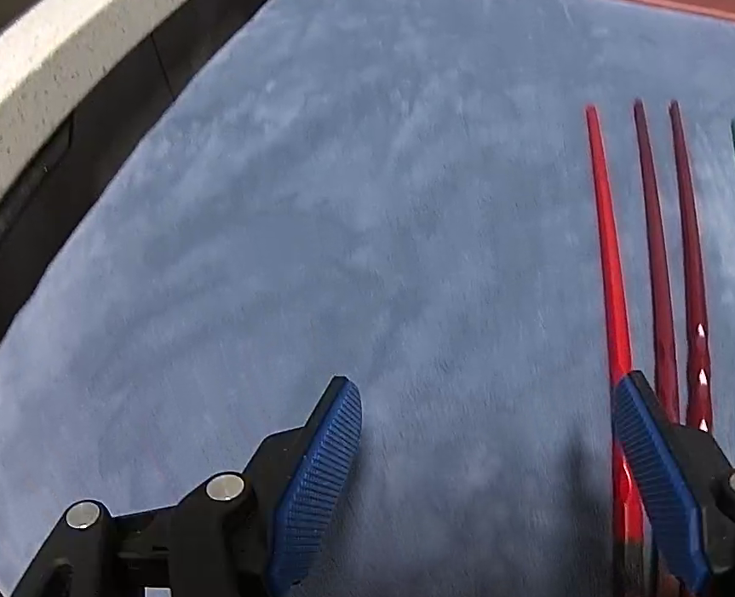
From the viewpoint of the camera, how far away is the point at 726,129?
0.21m

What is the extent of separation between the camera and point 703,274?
0.561ft

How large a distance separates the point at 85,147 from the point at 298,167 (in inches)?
6.43

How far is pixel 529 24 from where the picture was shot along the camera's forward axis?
284 mm

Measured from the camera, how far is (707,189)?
0.19 m

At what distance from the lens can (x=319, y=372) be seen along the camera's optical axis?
176 millimetres

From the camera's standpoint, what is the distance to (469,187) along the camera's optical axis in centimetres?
21.1

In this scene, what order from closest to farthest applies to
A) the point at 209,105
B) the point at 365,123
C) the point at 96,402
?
1. the point at 96,402
2. the point at 365,123
3. the point at 209,105

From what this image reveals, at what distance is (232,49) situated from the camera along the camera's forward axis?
30.7 cm

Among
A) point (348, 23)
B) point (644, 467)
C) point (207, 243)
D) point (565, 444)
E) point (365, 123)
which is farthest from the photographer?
point (348, 23)

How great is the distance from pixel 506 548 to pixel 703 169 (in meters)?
0.19

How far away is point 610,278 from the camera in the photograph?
176 millimetres

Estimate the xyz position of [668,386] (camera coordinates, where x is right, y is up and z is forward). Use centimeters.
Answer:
(9.6, -3.1, 14.9)

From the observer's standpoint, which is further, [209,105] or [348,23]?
[348,23]

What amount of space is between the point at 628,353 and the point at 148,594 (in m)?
0.18

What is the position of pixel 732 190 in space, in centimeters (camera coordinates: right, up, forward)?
(16.4, 4.7, 19.2)

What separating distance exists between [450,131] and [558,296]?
0.327ft

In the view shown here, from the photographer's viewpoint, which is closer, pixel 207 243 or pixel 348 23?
pixel 207 243

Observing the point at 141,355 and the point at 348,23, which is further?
the point at 348,23

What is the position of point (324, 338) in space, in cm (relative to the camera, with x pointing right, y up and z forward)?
(-1.5, -1.4, 18.2)

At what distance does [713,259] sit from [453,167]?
11.7 centimetres

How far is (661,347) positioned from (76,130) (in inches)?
12.86

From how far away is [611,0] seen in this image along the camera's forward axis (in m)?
0.30
